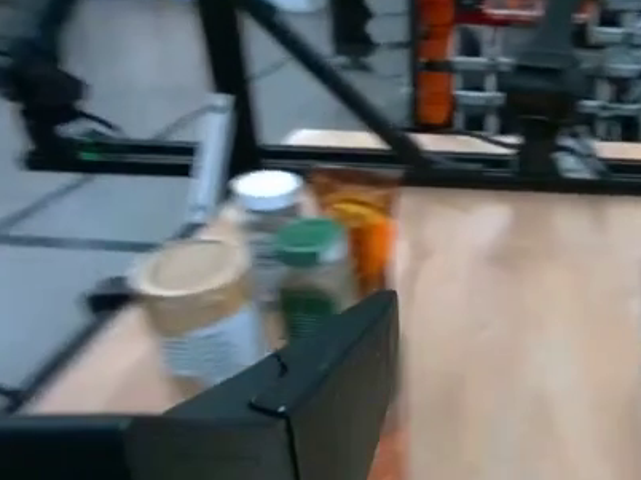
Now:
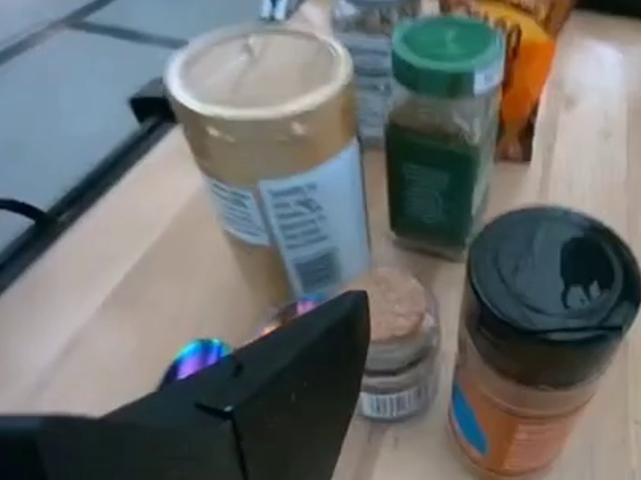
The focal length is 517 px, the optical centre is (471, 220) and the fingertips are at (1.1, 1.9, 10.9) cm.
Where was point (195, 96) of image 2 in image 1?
[155, 287]
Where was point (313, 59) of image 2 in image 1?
[222, 255]
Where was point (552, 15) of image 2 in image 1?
[387, 204]
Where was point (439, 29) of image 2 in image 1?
[301, 228]
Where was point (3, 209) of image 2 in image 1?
out of view
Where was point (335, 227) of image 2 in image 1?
[240, 357]
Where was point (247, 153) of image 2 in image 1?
[187, 316]
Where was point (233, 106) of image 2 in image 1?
[179, 289]
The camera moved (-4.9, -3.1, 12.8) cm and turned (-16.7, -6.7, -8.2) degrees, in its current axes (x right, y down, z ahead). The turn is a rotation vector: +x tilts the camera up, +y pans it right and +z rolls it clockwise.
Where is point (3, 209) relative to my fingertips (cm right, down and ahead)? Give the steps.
In image 1: out of view, so can't triangulate
Depth by eye ≈ 24.1 cm
Right of the camera ≈ -22.1 cm
Down from the camera ≈ -0.5 cm
Offset = (right, down, depth) - fingertips = (-22.1, -0.5, 24.1) - (1.1, 1.9, 10.9) = (-23.2, -2.4, 13.2) cm
If I closed now, would that point be between the fingertips? no
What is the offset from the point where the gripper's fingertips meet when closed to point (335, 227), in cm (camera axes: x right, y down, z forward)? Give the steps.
In image 1: (240, 357)
Lens distortion: small
With the camera's turn undone = (240, 357) rotated by (16.7, 6.7, 8.2) degrees = (308, 173)
Disparity in y = 173 - 227 = -54 px
Pixels from centre = 173 - 220 = -47 px
Depth = (focal length · move down - pixels from centre · move ahead) / disparity = (517 · (-3.1) - (-47) · 12.8) / (-54) = (-1602.7 - (-601.6)) / (-54) = -1001.1 / (-54) = 18.5 cm
Right of the camera = (x - centre x) · depth / focal length = (335 - 471) · 18.5 / 517 = -4.9 cm
Down from the camera = (y - centre y) · depth / focal length = (227 - 220) · 18.5 / 517 = 0.3 cm
Offset = (right, down, depth) - fingertips = (-4.9, 0.3, 18.5) - (1.1, 1.9, 10.9) = (-6.0, -1.6, 7.6) cm
If I closed now, would that point be between the fingertips? no
